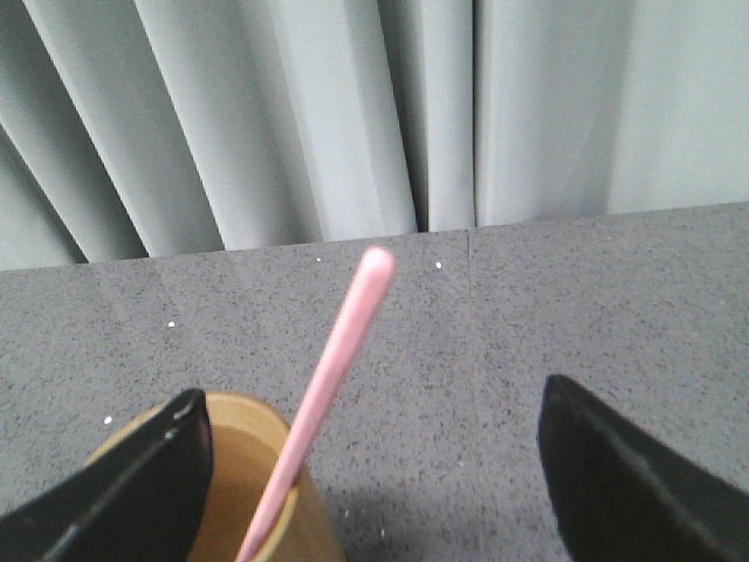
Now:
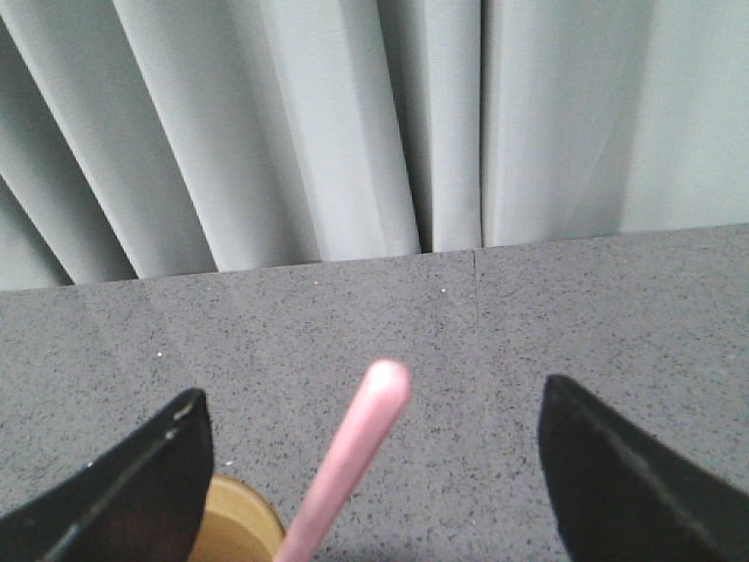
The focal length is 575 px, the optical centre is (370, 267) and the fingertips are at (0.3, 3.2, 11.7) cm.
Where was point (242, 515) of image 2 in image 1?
[257, 428]
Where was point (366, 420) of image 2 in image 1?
[357, 303]
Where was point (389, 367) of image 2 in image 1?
[380, 252]
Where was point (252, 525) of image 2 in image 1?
[265, 435]
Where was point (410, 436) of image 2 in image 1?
[405, 392]
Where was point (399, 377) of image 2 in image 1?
[389, 259]
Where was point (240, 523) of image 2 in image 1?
[254, 435]
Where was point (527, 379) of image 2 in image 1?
[513, 343]
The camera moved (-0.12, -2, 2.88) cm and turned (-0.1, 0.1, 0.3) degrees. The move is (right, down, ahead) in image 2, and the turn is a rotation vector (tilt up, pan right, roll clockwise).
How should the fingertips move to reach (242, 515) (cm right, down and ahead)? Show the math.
Match in image 1: (257, 428)
Lens distortion: small
With the camera's turn undone = (257, 428) rotated by (0.1, -0.1, -0.3) degrees = (257, 428)
Shift in y = 428 − 515 = -87 px
Pixels from centre = 428 − 267 = 161 px
Depth = (focal length × move down − pixels from centre × move ahead) ÷ shift = (575 × (-2) − 161 × 2.88) ÷ (-87) = (-1150 − 463.68) ÷ (-87) = -1613.68 ÷ (-87) = 18.5 cm
Right of the camera = (x − centre x) × depth ÷ focal length = (242 − 370) × 18.5 ÷ 575 = -4.1 cm
Down from the camera = (y − centre y) × depth ÷ focal length = (515 − 267) × 18.5 ÷ 575 = 8.0 cm
Offset = (right, down, depth) − fingertips = (-4.1, 8.0, 18.5) − (0.3, 3.2, 11.7) = (-4.4, 4.8, 6.8) cm
Is that point where the fingertips would close? no
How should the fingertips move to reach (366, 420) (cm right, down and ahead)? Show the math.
Match in image 1: (357, 303)
Lens distortion: small
With the camera's turn undone = (357, 303) rotated by (0.1, -0.1, -0.3) degrees = (356, 302)
Shift in y = 302 − 420 = -118 px
Pixels from centre = 302 − 267 = 35 px
Depth = (focal length × move down − pixels from centre × move ahead) ÷ shift = (575 × (-2) − 35 × 2.88) ÷ (-118) = (-1150 − 100.8) ÷ (-118) = -1250.8 ÷ (-118) = 10.6 cm
Right of the camera = (x − centre x) × depth ÷ focal length = (366 − 370) × 10.6 ÷ 575 = -0.1 cm
Down from the camera = (y − centre y) × depth ÷ focal length = (420 − 267) × 10.6 ÷ 575 = 2.8 cm
Offset = (right, down, depth) − fingertips = (-0.1, 2.8, 10.6) − (0.3, 3.2, 11.7) = (-0.4, -0.4, -1.1) cm
Is that point where the fingertips would close? yes
